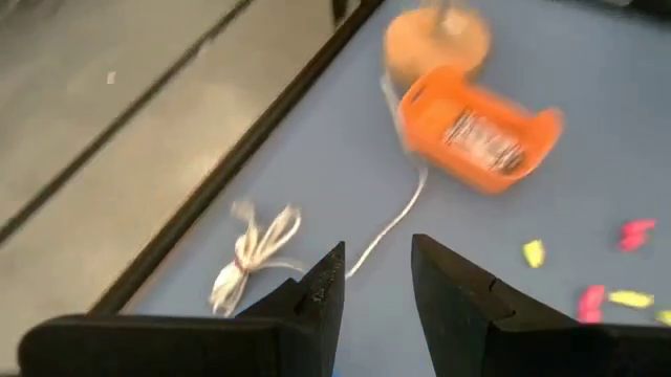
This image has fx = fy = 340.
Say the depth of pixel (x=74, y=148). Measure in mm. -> About 1466 mm from the camera.
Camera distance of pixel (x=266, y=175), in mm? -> Roughly 407 mm from the viewpoint.
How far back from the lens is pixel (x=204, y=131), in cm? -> About 143.1 cm from the camera.
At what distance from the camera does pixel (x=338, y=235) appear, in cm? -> Estimated at 36.9 cm.
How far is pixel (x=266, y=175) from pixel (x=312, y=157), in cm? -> 5.9 cm
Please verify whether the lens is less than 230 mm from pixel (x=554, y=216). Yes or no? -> No.
